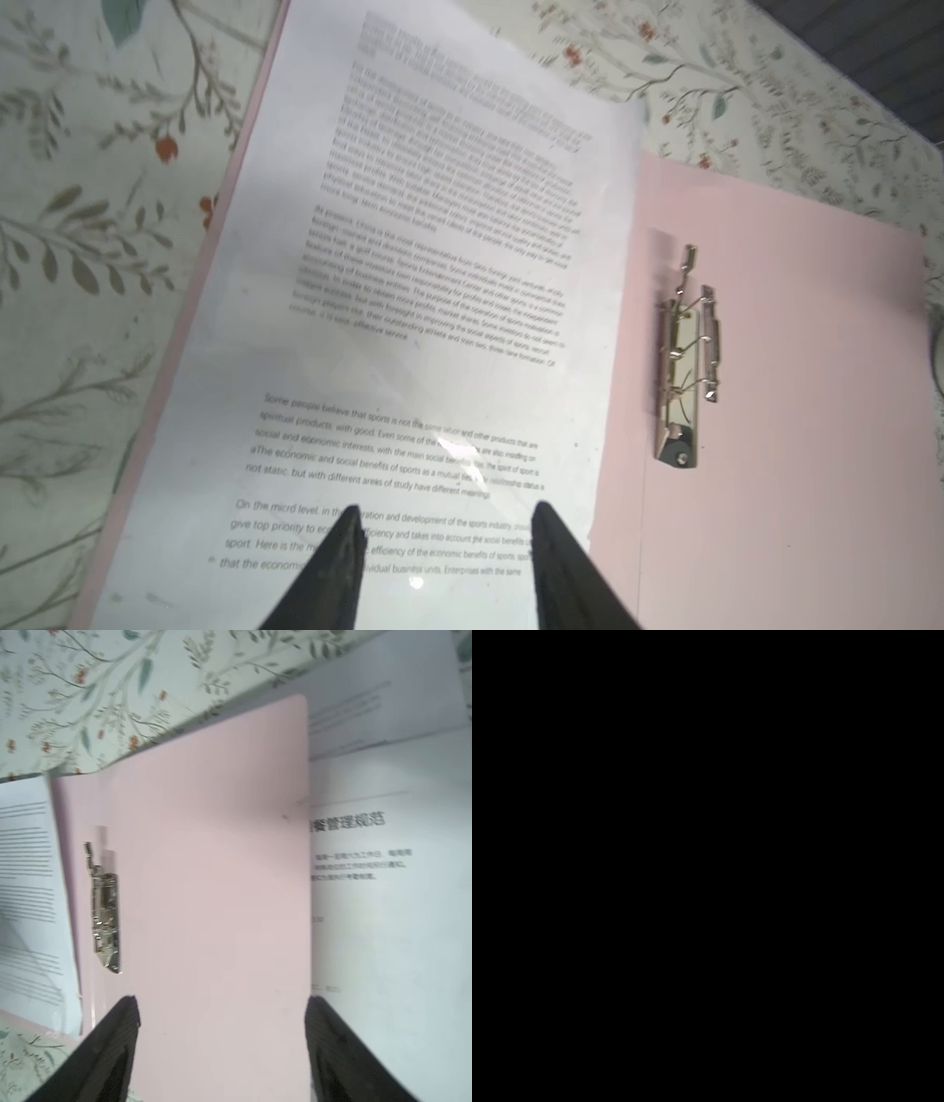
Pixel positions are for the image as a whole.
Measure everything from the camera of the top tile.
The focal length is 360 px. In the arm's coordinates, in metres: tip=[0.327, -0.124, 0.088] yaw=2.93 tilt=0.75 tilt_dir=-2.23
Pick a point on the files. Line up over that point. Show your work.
Files: pixel (432, 277)
Where the gripper would land: (381, 472)
Error right in the picture: about 0.022 m
Error up in the picture: about 0.087 m
Picture right, in the arm's axes = (cos(yaw), sin(yaw)) = (cos(2.93), sin(2.93)) = (-0.978, 0.210)
Picture up, in the arm's axes = (-sin(yaw), cos(yaw)) = (-0.210, -0.978)
Move = error right * picture right + error up * picture up = 0.022 * (-0.978, 0.210) + 0.087 * (-0.210, -0.978) = (-0.040, -0.080) m
Target = tip + move = (0.327, -0.124) + (-0.040, -0.080) = (0.287, -0.204) m
Length of the move = sqrt((-0.040)^2 + (-0.080)^2) = 0.089 m
Lined up to begin with (within 0.02 m)? 0.089 >= 0.02, so no
